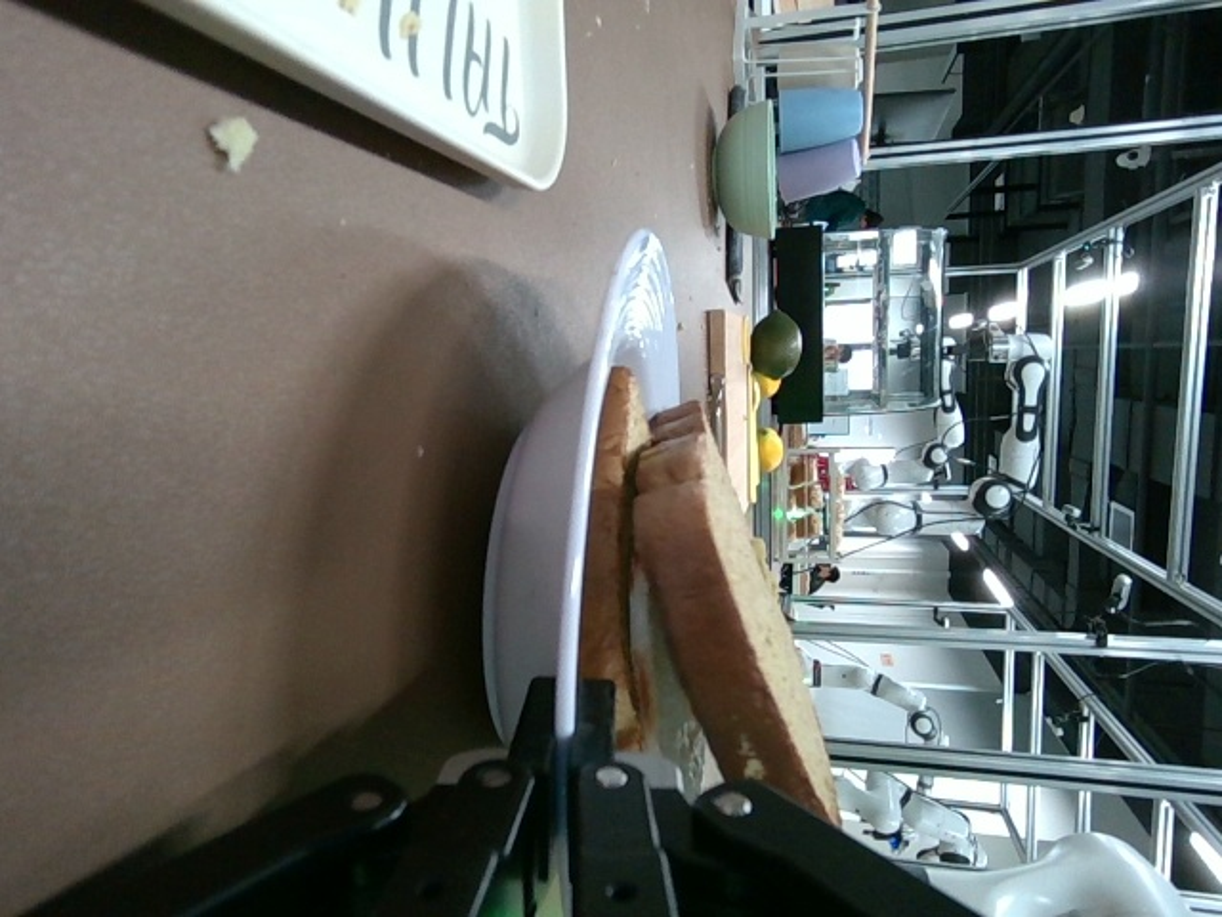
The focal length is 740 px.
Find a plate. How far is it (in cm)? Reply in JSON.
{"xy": [537, 545], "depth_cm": 16.2}
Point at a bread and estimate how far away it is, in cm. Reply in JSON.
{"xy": [728, 631], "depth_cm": 15.8}
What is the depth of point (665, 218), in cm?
49.0
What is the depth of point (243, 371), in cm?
12.1
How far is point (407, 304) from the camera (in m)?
0.171
